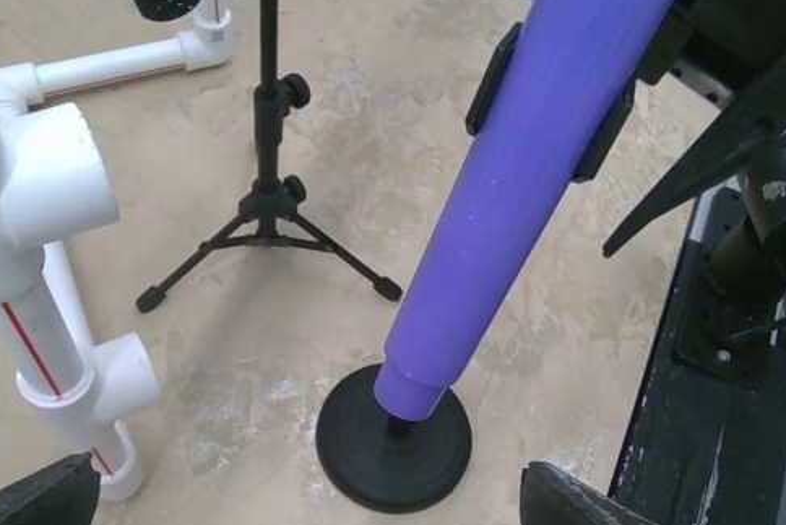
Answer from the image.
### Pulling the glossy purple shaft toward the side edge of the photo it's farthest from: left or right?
left

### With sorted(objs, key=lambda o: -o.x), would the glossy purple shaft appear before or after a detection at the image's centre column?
before

